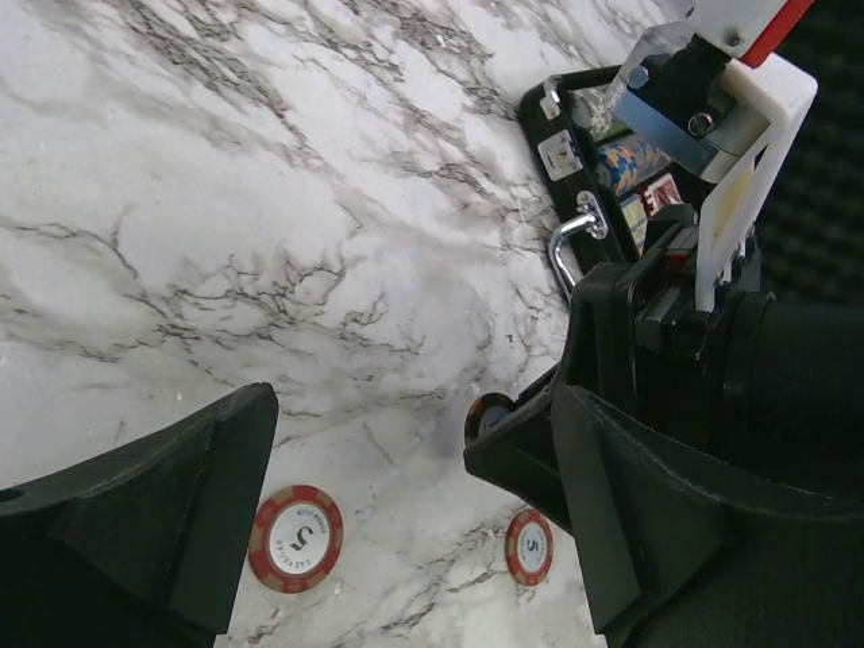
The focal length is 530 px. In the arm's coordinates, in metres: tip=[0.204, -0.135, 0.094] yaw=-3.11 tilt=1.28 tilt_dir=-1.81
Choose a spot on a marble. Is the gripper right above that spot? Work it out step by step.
Marble: pixel (286, 195)
Going straight down, the gripper lands at: (273, 426)
Error right in the image ≈ -0.005 m (measured in the arm's xy plane; from this camera angle, the point appears right of the landing spot)
Error up in the image ≈ 0.102 m
Image right, in the arm's axes = (cos(yaw), sin(yaw)) = (cos(-3.11), sin(-3.11)) = (-1.000, -0.032)
Image up, in the arm's axes = (-sin(yaw), cos(yaw)) = (0.032, -1.000)
Move = error right × image right + error up × image up = -0.005 × (-1.000, -0.032) + 0.102 × (0.032, -1.000) = (0.008, -0.102) m
New position = tip + move = (0.204, -0.135) + (0.008, -0.102) = (0.212, -0.237) m
Length of the move = √(0.008² + (-0.102)²) = 0.102 m
Lined up (within 0.02 m)? 0.102 ≥ 0.02, so no
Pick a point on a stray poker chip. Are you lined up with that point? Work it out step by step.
Stray poker chip: pixel (294, 546)
Going straight down, the gripper lands at: (273, 426)
Error right in the image ≈ 0.014 m
Error up in the image ≈ -0.045 m
Image right, in the arm's axes = (cos(yaw), sin(yaw)) = (cos(-3.11), sin(-3.11)) = (-1.000, -0.032)
Image up, in the arm's axes = (-sin(yaw), cos(yaw)) = (0.032, -1.000)
Move = error right × image right + error up × image up = 0.014 × (-1.000, -0.032) + (-0.045) × (0.032, -1.000) = (-0.015, 0.045) m
New position = tip + move = (0.204, -0.135) + (-0.015, 0.045) = (0.189, -0.090) m
Length of the move = √((-0.015)² + 0.045²) = 0.047 m
Lined up (within 0.02 m)? 0.047 ≥ 0.02, so no
